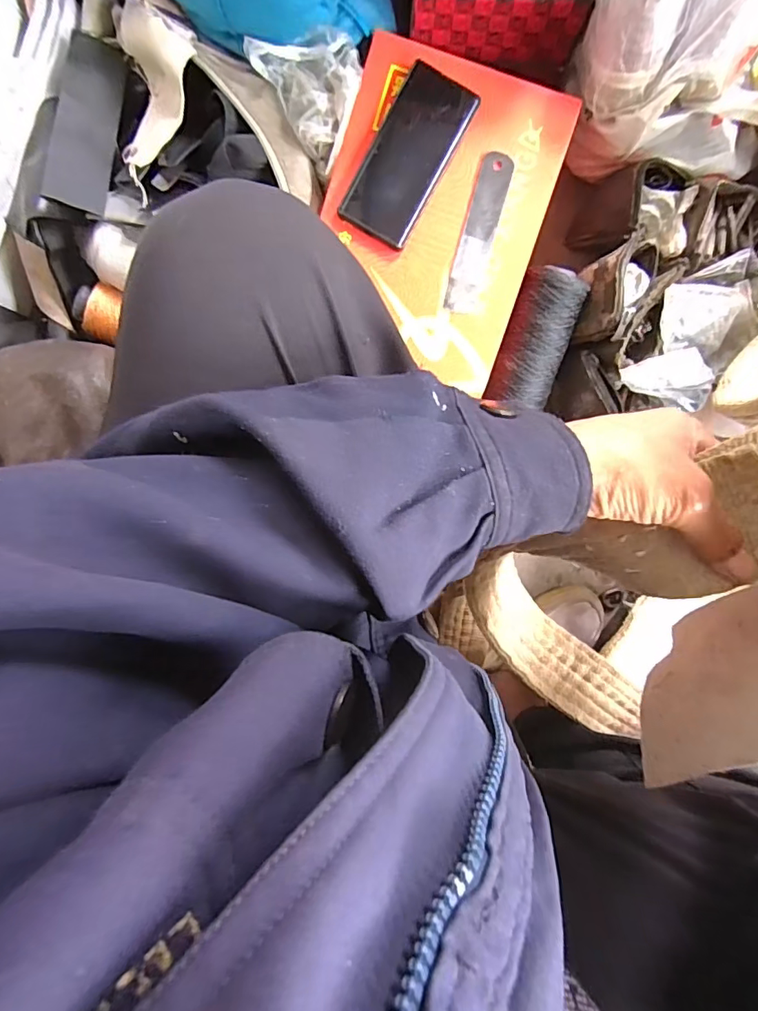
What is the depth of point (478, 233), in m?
0.493
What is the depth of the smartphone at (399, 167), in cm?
48.2
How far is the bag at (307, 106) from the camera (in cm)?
46.5
